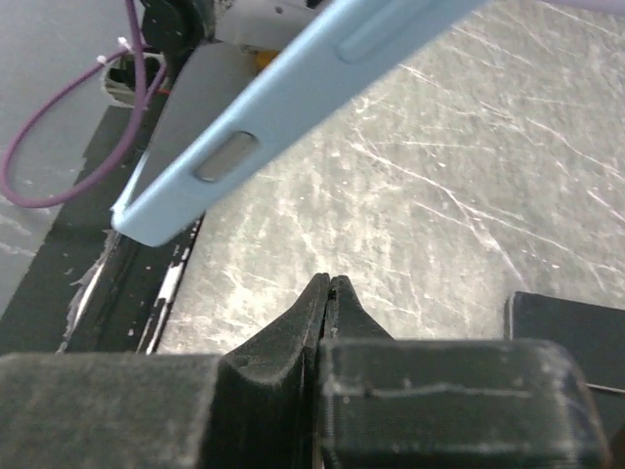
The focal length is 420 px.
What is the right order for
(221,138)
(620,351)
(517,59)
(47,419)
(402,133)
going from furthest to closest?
(517,59) → (402,133) → (620,351) → (221,138) → (47,419)

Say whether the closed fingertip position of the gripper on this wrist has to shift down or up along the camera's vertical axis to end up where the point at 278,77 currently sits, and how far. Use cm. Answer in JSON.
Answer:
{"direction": "up", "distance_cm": 4.0}

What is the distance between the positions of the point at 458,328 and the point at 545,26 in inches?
17.12

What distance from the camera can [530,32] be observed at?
51.8 centimetres

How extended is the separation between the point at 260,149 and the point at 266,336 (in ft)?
0.131

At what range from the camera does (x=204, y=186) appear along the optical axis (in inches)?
3.34

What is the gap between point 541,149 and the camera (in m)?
0.432

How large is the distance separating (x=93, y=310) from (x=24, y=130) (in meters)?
0.201

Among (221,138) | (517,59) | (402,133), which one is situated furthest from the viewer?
(517,59)

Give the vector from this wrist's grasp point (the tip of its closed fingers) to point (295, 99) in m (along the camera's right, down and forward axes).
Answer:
(-0.010, -0.038, -0.086)

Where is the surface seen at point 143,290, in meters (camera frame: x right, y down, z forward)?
(-0.136, 0.045, 0.354)

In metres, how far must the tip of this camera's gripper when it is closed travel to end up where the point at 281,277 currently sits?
0.217

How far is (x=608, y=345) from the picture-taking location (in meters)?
0.329

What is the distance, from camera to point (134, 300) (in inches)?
13.79

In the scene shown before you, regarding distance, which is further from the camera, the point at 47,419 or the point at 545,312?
the point at 545,312

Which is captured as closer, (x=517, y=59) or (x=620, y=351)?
(x=620, y=351)

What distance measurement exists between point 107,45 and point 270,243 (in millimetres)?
303

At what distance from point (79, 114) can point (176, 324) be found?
0.241 meters

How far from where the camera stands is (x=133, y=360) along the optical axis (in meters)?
0.035

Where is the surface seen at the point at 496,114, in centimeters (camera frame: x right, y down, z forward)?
(20.4, -13.3, 45.2)

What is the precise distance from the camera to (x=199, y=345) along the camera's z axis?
336 millimetres

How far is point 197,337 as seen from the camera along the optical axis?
0.339 meters

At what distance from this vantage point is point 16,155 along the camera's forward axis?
1.346 ft

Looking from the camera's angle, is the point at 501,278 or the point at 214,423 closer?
the point at 214,423

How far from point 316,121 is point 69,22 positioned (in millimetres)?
552

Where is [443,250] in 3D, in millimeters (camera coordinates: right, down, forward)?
(120, 15, 377)

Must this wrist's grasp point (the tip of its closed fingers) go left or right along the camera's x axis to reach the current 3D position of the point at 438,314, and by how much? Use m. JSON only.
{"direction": "right", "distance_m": 0.100}
